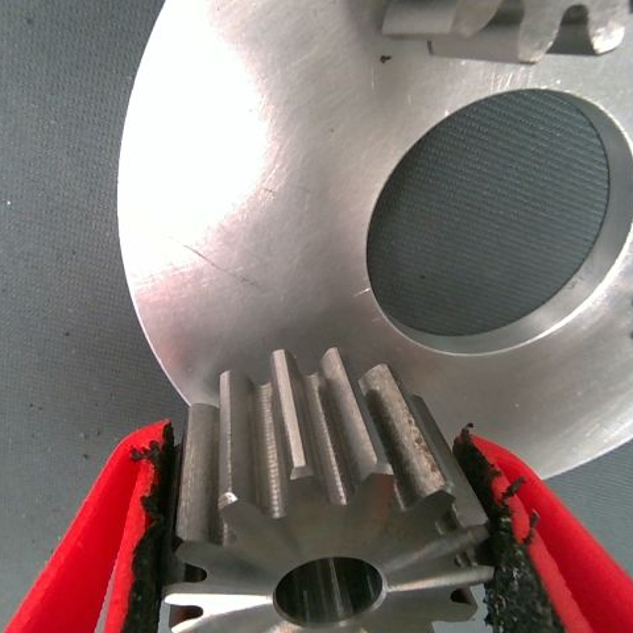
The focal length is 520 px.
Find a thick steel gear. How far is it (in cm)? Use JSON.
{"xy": [330, 514], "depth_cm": 6.9}
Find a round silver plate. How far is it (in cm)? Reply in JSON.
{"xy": [272, 118], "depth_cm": 8.3}
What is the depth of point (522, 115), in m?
0.090
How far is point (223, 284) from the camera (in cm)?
9.6
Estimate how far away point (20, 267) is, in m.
0.097
